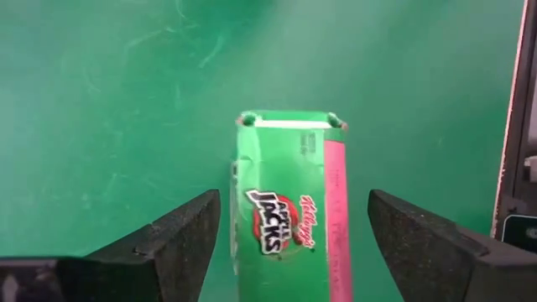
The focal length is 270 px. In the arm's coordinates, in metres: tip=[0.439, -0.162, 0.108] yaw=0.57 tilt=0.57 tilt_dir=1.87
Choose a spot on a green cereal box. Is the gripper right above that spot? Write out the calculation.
Green cereal box: pixel (289, 201)
Where the gripper would land: (296, 201)
Gap right in the image ~ -0.007 m
Gap up in the image ~ 0.000 m
Image right, in the arm's axes = (cos(yaw), sin(yaw)) = (cos(0.57), sin(0.57)) = (0.842, 0.540)
Image up, in the arm's axes = (-sin(yaw), cos(yaw)) = (-0.540, 0.842)
Move = gap right * image right + gap up * image up = -0.007 * (0.842, 0.540) + 0.000 * (-0.540, 0.842) = (-0.006, -0.004) m
New position = tip + move = (0.439, -0.162) + (-0.006, -0.004) = (0.433, -0.166) m
Distance to move = sqrt((-0.006)**2 + (-0.004)**2) = 0.007 m
Lined up (within 0.02 m)? 0.007 < 0.02, so yes
